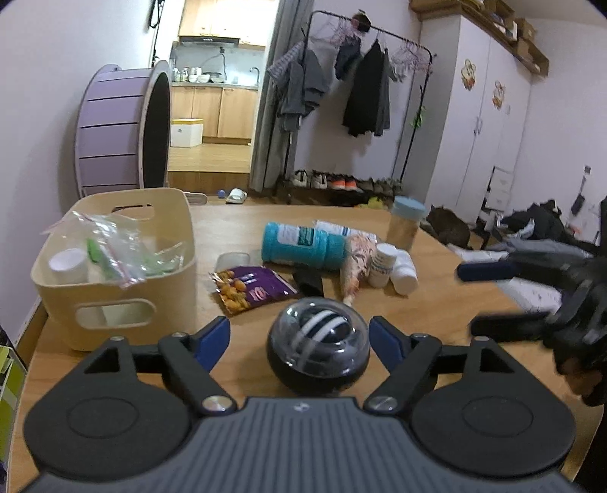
the purple wheel near (114, 125) depth:
30.1 inches
the upright blue-lidded jar near (406, 224) or the black gyro ball near (319, 357) nearer camera:
the black gyro ball
the teal bottle near (304, 247) z distance from camera:
12.4 inches
depth to the patterned cone near (355, 269):
12.1 inches
distant one of the cream basket near (114, 303), the purple snack packet near (254, 288):
the purple snack packet
the upright blue-lidded jar near (406, 224) to the spot at pixel (471, 79) dist:
85.2 inches
